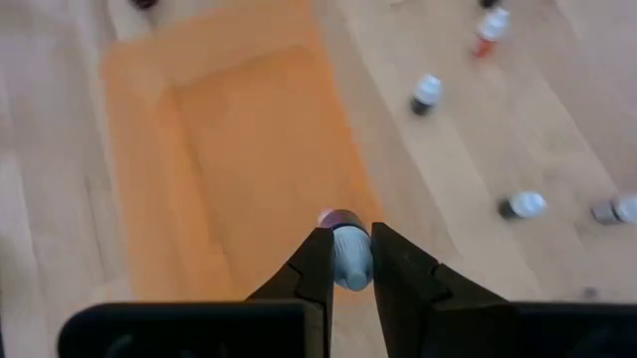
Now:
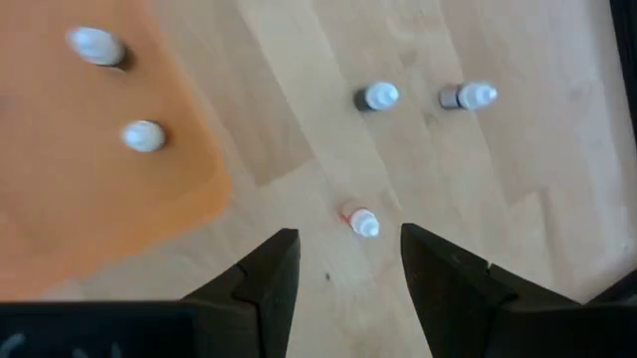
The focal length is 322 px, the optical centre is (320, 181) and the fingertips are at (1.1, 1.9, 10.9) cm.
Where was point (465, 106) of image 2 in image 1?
[625, 219]
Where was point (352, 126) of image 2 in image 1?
[497, 231]
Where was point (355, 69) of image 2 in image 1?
[498, 182]
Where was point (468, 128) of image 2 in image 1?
[629, 241]
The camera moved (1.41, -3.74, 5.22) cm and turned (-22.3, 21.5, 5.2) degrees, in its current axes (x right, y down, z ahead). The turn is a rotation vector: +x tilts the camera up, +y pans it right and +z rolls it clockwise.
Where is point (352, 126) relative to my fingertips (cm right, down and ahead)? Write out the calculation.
In image 1: (497, 231)
Lens distortion: small
Corrected for the turn = (497, 231) rotated by (22.3, -21.5, -5.2) degrees = (360, 94)
Parallax in y = 94 - 126 = -32 px
Pixels from centre = 94 - 181 = -87 px
Depth = (focal length * move down - pixels from centre * move ahead) / parallax = (322 * (-3.74) - (-87) * 5.22) / (-32) = (-1204.28 - (-454.14)) / (-32) = -750.14 / (-32) = 23.4 cm
Right of the camera = (x - centre x) * depth / focal length = (352 - 320) * 23.4 / 322 = 2.3 cm
Down from the camera = (y - centre y) * depth / focal length = (126 - 181) * 23.4 / 322 = -4.0 cm
From the fingertips = (right, down, depth) - fingertips = (2.3, -4.0, 23.4) - (1.1, 1.9, 10.9) = (1.2, -5.9, 12.5) cm
If I closed now, would that point be between the fingertips? no
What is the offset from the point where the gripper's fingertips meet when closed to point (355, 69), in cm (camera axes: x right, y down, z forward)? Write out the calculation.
In image 1: (498, 182)
Lens distortion: small, but there's too little parallax to triangulate reliably
Estimated depth ~ 23.5 cm
Right of the camera = (x - centre x) * depth / focal length = (355 - 320) * 23.5 / 322 = 2.6 cm
Down from the camera = (y - centre y) * depth / focal length = (69 - 181) * 23.5 / 322 = -8.2 cm
From the fingertips = (right, down, depth) - fingertips = (2.6, -8.2, 23.5) - (1.1, 1.9, 10.9) = (1.5, -10.1, 12.6) cm
If I closed now, would that point be between the fingertips? no
